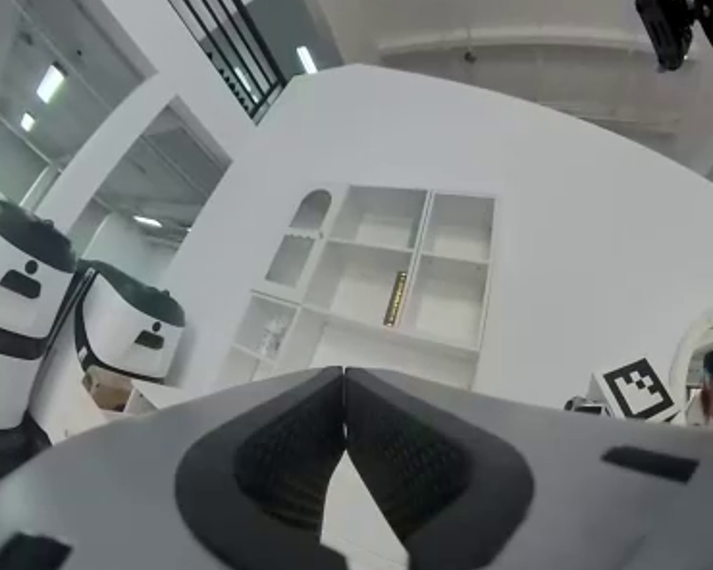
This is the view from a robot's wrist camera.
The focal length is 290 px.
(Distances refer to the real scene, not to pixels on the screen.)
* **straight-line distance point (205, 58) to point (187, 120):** 0.5m
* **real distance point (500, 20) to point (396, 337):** 5.3m
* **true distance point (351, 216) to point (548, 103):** 5.4m
